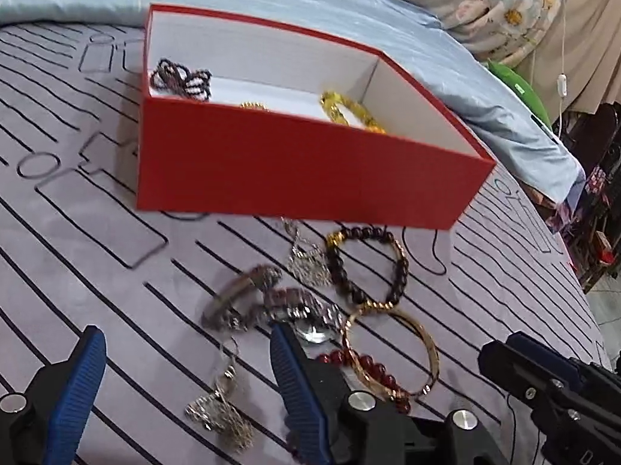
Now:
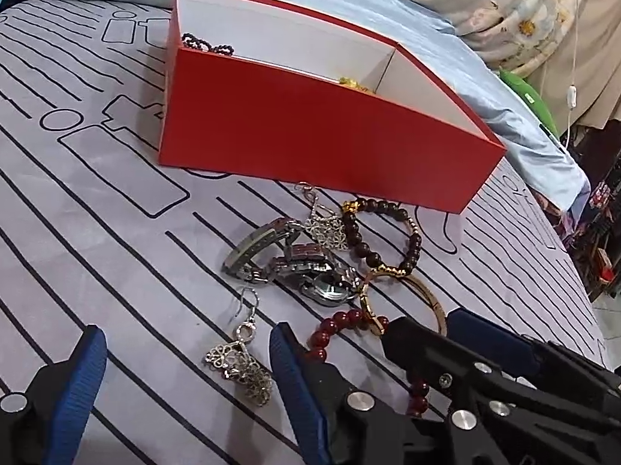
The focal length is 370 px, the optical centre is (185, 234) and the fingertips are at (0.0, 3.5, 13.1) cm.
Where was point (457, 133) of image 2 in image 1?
[445, 155]
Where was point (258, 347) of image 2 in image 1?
[238, 394]
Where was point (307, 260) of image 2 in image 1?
[287, 307]
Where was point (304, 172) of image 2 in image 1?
[286, 207]
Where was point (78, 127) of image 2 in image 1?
[55, 173]
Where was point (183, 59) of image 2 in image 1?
[154, 106]
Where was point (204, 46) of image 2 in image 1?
[182, 72]
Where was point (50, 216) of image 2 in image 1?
[30, 272]
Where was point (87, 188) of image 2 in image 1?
[65, 240]
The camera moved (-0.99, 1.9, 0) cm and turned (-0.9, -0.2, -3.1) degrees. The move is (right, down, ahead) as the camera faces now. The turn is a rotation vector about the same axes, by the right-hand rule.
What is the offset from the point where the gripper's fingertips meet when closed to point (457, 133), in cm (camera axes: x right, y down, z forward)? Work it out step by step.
In image 1: (445, 155)
Lens distortion: too large to triangulate
Estimated depth ≈ 16.7 cm
Right of the camera ≈ 15.9 cm
Down from the camera ≈ -5.9 cm
Offset = (right, down, depth) − fingertips = (15.9, -5.9, 16.7) − (0.0, 3.5, 13.1) = (15.9, -9.4, 3.6) cm
If I closed now, would that point be between the fingertips? no
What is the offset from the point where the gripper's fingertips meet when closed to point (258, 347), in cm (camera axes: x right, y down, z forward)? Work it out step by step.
In image 1: (238, 394)
Lens distortion: too large to triangulate
Estimated depth ≈ 13.7 cm
Right of the camera ≈ 2.8 cm
Down from the camera ≈ 4.4 cm
Offset = (right, down, depth) − fingertips = (2.8, 4.4, 13.7) − (0.0, 3.5, 13.1) = (2.8, 0.9, 0.6) cm
If I closed now, would that point be between the fingertips? maybe
